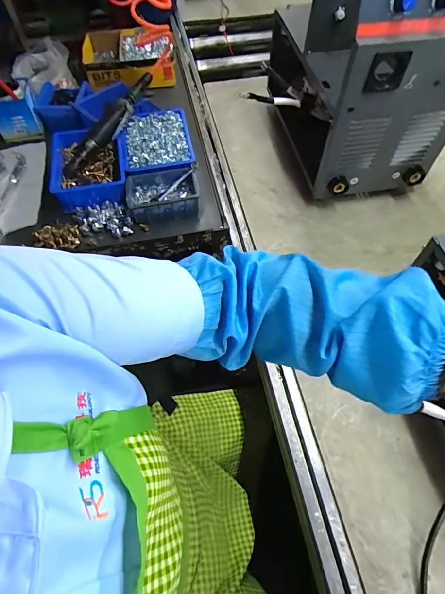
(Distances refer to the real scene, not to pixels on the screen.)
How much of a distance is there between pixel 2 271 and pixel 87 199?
569mm

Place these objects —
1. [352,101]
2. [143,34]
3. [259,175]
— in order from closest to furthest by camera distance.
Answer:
[352,101]
[259,175]
[143,34]

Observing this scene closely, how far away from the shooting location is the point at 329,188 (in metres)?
0.716

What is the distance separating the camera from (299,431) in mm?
538

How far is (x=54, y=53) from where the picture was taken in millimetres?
1001

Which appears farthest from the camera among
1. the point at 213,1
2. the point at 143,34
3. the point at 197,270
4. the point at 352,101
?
the point at 213,1

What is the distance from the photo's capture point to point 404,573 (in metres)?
0.437

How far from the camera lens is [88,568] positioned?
0.733ft

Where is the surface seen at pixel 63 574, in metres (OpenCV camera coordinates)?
(-0.094, 0.164, 0.208)

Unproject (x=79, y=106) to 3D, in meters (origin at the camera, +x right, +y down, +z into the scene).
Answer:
(-0.337, -0.451, 0.833)

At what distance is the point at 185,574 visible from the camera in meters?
0.448

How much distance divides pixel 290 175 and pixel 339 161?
0.170 metres

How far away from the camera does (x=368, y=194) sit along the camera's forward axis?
30.67 inches

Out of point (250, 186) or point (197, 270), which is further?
point (250, 186)

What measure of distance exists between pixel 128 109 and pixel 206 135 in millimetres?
215

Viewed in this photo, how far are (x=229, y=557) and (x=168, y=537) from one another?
35.1 cm

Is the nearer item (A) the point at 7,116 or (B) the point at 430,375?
(B) the point at 430,375

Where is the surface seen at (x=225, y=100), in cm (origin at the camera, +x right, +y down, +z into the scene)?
(0.8, -57.9, 103.7)

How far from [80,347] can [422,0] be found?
622mm

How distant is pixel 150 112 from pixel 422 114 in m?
0.577

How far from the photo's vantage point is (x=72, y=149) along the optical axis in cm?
78.2

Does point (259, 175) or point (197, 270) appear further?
point (259, 175)

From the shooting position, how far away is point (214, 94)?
1.048m
